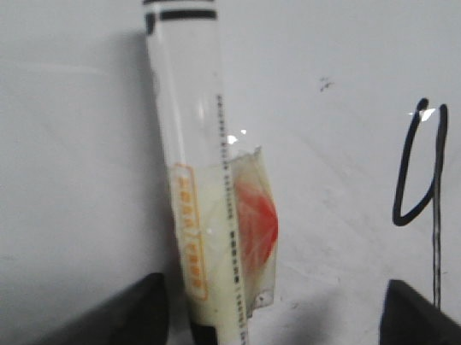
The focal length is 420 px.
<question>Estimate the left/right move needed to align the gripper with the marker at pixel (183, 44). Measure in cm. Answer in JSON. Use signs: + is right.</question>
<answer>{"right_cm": -1.8}</answer>
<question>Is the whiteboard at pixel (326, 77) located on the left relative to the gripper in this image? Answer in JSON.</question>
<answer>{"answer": false}</answer>
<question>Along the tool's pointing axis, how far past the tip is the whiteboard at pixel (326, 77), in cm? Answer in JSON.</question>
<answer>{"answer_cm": 3.3}</answer>
